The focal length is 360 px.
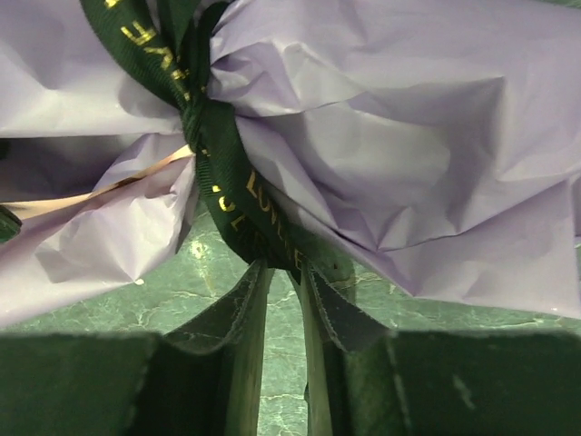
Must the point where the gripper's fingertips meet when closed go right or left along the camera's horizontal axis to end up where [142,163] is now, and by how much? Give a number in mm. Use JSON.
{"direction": "left", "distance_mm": 54}

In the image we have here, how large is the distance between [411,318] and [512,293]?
6.1 centimetres

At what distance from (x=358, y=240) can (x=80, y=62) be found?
10.9cm

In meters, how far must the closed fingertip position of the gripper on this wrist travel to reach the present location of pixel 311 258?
0.03

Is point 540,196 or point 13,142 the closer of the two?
point 540,196

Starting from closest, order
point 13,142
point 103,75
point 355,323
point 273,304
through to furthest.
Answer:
point 355,323 → point 103,75 → point 13,142 → point 273,304

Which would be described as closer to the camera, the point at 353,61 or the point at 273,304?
the point at 353,61

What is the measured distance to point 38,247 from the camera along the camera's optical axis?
152 millimetres

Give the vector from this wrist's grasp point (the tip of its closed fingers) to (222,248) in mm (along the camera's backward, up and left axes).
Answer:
(-47, 5, 34)

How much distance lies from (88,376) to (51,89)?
10.4cm

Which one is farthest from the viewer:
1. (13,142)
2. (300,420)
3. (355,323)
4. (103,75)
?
(300,420)

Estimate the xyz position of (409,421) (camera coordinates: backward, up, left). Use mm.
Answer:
(-29, -17, -10)

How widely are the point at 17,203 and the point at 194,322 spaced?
109 millimetres

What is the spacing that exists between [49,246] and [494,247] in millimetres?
178

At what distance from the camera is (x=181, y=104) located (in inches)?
4.58

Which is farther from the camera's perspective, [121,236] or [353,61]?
[121,236]

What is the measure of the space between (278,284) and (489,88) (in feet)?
0.45

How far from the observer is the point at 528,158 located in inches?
3.88

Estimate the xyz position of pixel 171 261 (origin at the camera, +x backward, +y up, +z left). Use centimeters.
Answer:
(-21.2, -2.5, 7.0)

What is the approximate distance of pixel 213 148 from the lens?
0.363ft

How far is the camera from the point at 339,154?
124mm

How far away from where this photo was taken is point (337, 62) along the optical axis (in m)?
0.09

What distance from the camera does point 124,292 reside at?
237 millimetres

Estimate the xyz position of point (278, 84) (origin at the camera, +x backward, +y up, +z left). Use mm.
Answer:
(-103, 39, 3)

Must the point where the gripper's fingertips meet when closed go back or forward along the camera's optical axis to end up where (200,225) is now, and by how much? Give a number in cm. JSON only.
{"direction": "forward", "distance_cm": 4.6}

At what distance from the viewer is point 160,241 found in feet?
0.49

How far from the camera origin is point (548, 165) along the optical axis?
0.326 ft
